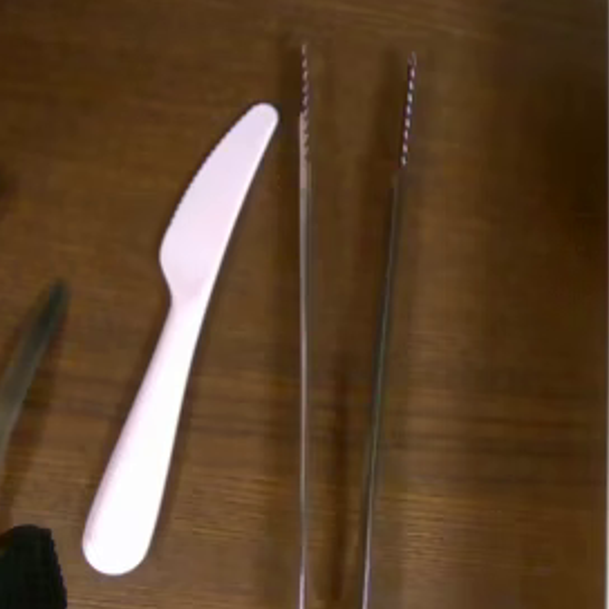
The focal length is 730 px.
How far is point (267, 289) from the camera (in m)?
0.26
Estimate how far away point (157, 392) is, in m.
0.25
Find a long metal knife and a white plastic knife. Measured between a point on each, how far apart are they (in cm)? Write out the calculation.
Long metal knife: at (1, 415), depth ≈ 24.6 cm
White plastic knife: at (200, 227), depth ≈ 26.3 cm
Offset across the image ≈ 9.1 cm
Depth offset = 26.3 − 24.6 = 1.7 cm
Total distance = √(offset across the image² + depth offset²) = √(9.1² + 1.7²) = 9.3 cm
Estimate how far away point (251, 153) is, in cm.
27.0
